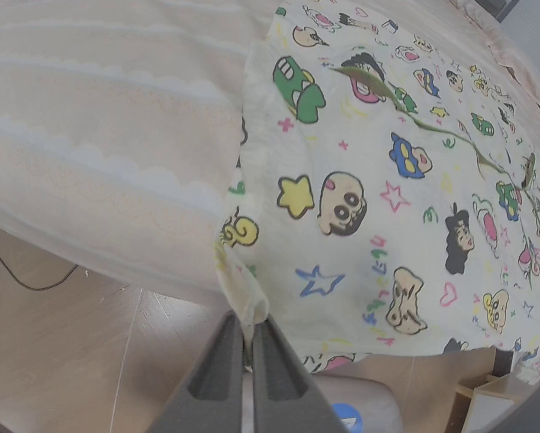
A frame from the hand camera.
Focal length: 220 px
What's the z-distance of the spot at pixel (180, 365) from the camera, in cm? Seen from the camera, the spot at pixel (180, 365) lies at a depth of 43.8 cm.
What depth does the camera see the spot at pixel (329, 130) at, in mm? Seen from the camera, the spot at pixel (329, 130) lies at a depth of 151 mm.
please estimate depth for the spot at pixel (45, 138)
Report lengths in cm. The depth of the spot at pixel (45, 138) is 11.3 cm.
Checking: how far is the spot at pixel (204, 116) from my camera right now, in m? In this image, the depth of the spot at pixel (204, 116) is roughly 0.144 m.
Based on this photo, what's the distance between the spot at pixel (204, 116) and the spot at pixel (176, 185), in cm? The real-world distance between the spot at pixel (204, 116) and the spot at pixel (176, 185) is approximately 5.5 cm.
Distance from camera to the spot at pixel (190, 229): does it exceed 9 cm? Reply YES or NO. YES
